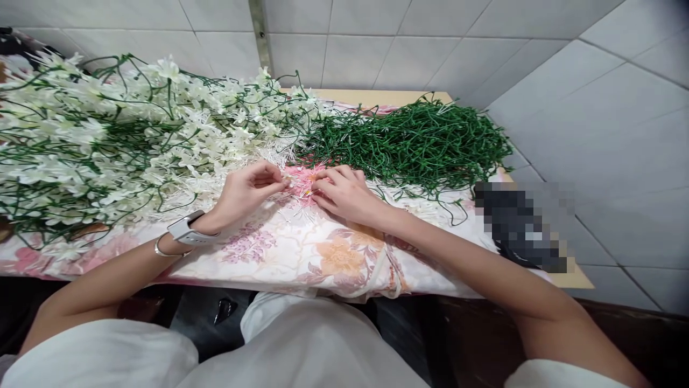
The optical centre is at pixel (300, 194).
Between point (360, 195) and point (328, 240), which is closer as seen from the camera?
point (360, 195)

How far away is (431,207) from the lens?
26.6 centimetres

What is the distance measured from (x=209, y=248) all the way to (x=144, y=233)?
110mm

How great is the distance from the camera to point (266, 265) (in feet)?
0.770

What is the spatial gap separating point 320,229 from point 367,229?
0.073 metres

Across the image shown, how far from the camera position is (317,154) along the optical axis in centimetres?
32.0

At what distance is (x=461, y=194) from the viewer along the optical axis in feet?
0.973

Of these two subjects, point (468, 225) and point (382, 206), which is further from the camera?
point (468, 225)

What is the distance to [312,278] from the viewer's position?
0.228 m

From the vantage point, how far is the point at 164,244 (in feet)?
0.636

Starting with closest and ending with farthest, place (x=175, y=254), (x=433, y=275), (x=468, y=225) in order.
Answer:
(x=175, y=254)
(x=433, y=275)
(x=468, y=225)

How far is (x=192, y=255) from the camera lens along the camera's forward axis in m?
0.243

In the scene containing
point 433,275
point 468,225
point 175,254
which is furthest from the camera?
point 468,225

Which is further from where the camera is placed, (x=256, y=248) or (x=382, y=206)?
(x=256, y=248)

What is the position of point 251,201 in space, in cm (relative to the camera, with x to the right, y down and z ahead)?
(-6.0, 1.2, 20.5)

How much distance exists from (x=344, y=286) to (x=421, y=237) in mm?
131

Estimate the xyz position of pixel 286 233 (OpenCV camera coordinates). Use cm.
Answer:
(-2.3, 7.9, 25.6)

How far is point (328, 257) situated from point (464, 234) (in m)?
0.218

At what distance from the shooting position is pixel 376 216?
0.707ft

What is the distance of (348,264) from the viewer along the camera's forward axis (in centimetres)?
23.4

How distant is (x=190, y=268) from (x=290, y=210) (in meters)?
0.173

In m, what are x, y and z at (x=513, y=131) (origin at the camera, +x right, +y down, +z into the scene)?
(0.591, -0.231, 0.473)

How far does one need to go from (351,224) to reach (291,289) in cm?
26.2
